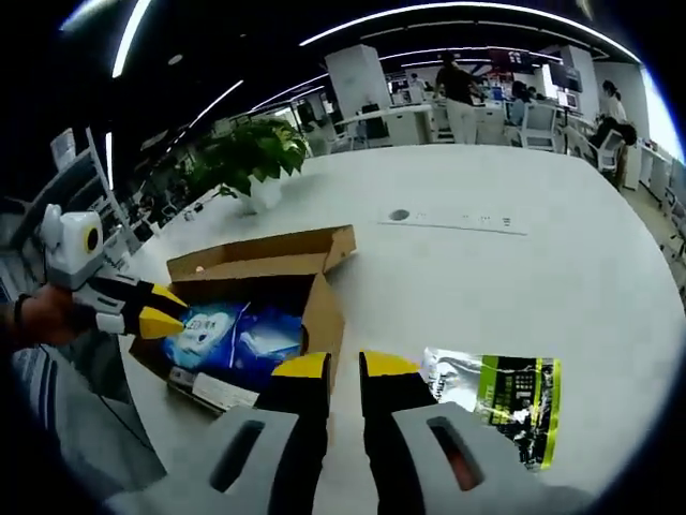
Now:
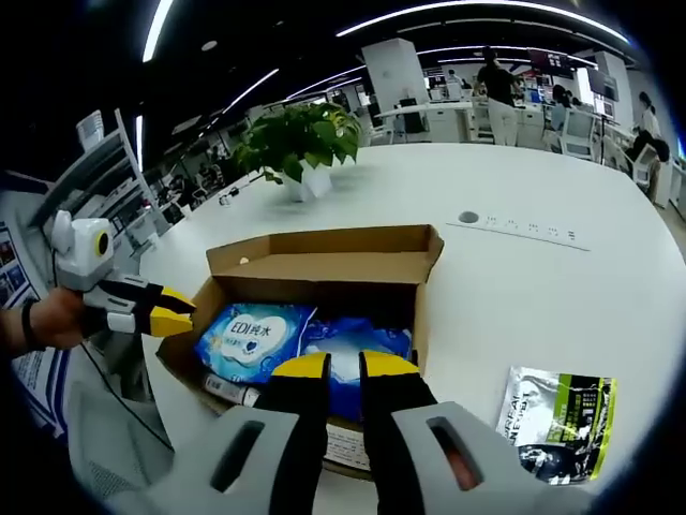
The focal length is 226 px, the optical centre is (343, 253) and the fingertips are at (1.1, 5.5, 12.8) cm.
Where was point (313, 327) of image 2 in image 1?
[248, 318]
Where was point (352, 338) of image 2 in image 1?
[274, 324]
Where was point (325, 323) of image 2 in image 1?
[256, 314]
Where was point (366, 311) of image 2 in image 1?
[287, 302]
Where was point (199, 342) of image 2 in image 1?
[165, 340]
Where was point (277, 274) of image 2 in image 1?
[221, 275]
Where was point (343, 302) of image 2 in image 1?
[269, 295]
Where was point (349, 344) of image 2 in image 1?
[272, 329]
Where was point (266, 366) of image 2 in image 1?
[214, 353]
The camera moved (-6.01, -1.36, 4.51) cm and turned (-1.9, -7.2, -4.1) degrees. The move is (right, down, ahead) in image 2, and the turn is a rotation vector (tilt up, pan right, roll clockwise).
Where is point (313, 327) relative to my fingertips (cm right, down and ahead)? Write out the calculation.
In image 1: (248, 318)
Lens distortion: too large to triangulate
Depth ≈ 22.0 cm
Right of the camera ≈ -3.1 cm
Down from the camera ≈ 7.5 cm
From the fingertips = (right, down, depth) - fingertips = (-3.1, 7.5, 22.0) - (1.1, 5.5, 12.8) = (-4.2, 2.0, 9.2) cm
Between the fingers? no
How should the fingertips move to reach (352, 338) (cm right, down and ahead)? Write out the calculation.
In image 1: (274, 324)
Lens distortion: too large to triangulate
Depth ≈ 18.8 cm
Right of the camera ≈ 0.7 cm
Down from the camera ≈ 7.4 cm
From the fingertips = (right, down, depth) - fingertips = (0.7, 7.4, 18.8) - (1.1, 5.5, 12.8) = (-0.4, 1.9, 6.0) cm
Between the fingers? no
